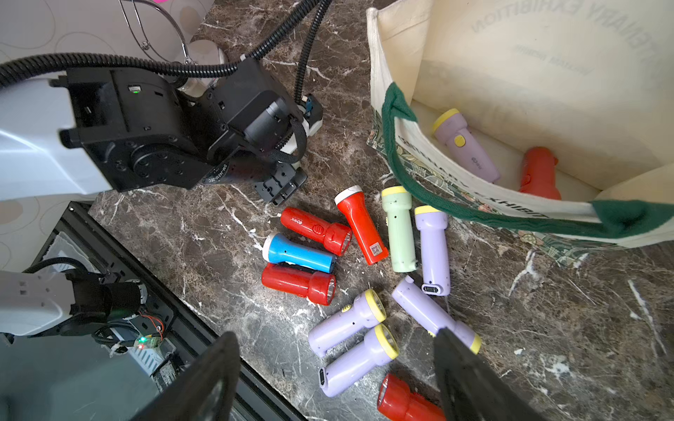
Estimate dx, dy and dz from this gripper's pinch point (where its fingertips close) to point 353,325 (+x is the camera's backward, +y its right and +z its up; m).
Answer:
(-0.246, 0.025, -0.107)

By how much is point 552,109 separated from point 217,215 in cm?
55.6

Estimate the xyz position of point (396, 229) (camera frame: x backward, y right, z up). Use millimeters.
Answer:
(-354, 91, -29)

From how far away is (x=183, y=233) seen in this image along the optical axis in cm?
48.0

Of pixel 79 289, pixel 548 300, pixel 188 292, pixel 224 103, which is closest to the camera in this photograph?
pixel 224 103

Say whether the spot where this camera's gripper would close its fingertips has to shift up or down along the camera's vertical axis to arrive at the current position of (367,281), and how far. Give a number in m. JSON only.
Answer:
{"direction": "down", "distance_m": 0.059}

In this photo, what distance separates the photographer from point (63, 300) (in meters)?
0.334

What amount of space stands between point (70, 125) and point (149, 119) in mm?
41

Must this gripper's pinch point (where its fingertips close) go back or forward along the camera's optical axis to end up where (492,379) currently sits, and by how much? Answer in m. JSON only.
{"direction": "back", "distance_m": 0.027}

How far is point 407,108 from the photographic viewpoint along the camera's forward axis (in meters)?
0.180

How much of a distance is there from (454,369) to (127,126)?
224 millimetres

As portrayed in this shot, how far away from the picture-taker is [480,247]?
0.356 meters

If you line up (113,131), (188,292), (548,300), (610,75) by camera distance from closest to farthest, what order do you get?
(113,131)
(610,75)
(548,300)
(188,292)

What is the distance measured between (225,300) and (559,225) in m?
0.475

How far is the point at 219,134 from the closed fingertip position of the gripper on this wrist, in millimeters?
187

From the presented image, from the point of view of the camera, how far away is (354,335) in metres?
0.372

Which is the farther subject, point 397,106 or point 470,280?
point 470,280

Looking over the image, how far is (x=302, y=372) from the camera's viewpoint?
1.251 feet

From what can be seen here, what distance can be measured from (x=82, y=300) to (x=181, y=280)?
5.23 inches

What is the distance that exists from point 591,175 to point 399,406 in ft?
1.280

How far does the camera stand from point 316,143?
0.449m

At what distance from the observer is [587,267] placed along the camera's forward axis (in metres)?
0.323

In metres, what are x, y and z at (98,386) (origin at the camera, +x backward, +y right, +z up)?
(-0.459, -0.463, -0.322)

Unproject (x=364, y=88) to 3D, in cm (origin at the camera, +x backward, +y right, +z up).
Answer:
(-44.7, 5.5, 21.3)

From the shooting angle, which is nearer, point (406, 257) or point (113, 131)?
point (113, 131)

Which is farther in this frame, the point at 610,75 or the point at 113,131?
the point at 610,75

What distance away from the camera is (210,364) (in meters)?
0.076
